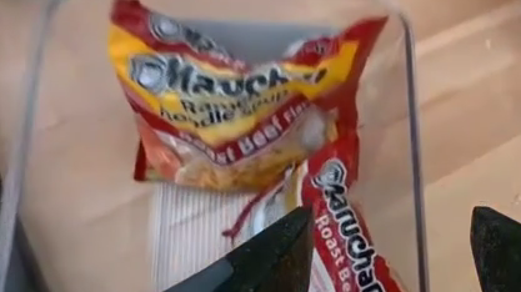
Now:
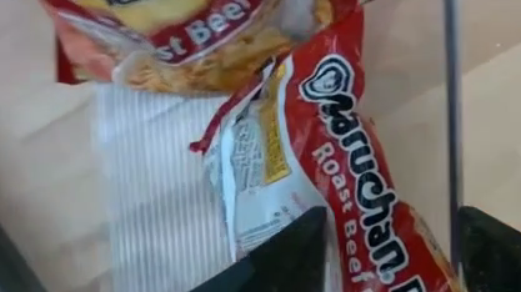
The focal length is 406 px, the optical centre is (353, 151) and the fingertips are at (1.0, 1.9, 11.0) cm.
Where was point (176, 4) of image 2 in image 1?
[235, 126]
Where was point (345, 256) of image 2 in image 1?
out of view
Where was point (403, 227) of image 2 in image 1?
[381, 273]
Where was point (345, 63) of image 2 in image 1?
[341, 164]
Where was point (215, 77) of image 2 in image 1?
[251, 177]
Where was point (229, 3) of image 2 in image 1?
[268, 126]
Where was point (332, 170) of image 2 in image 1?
[327, 235]
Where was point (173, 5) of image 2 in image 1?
[232, 127]
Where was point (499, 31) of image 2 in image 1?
[457, 151]
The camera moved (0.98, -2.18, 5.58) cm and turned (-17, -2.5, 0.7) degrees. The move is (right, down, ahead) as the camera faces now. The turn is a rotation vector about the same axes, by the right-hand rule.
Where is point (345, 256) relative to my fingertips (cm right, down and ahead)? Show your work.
Match in image 1: out of view, so can't triangulate
Estimated depth ≈ 9.6 cm
Right of the camera = (x - centre x) × depth / focal length = (345 - 353) × 9.6 / 406 = -0.2 cm
Down from the camera = (y - centre y) × depth / focal length = (256 - 151) × 9.6 / 406 = 2.5 cm
From the fingertips = (right, down, depth) - fingertips = (-0.2, 2.5, 9.6) - (1.0, 1.9, 11.0) = (-1.2, 0.6, -1.4) cm
Is that point where the fingertips would close? yes
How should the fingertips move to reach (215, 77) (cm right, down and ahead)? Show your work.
Match in image 1: (251, 177)
Lens distortion: small
With the camera's turn undone = (251, 177) rotated by (17, 2.5, -0.7) degrees = (267, 56)
Disparity in x = 267 - 215 = 52 px
Pixels from centre = 267 - 353 = -86 px
Depth = (focal length × move right - pixels from centre × move ahead) / disparity = (406 × 0.98 - (-86) × 5.58) / 52 = (397.88 - (-479.88)) / 52 = 877.76 / 52 = 16.9 cm
Right of the camera = (x - centre x) × depth / focal length = (215 - 353) × 16.9 / 406 = -5.7 cm
Down from the camera = (y - centre y) × depth / focal length = (77 - 151) × 16.9 / 406 = -3.1 cm
From the fingertips = (right, down, depth) - fingertips = (-5.7, -3.1, 16.9) - (1.0, 1.9, 11.0) = (-6.7, -5.0, 5.9) cm
Is that point where the fingertips would close? no
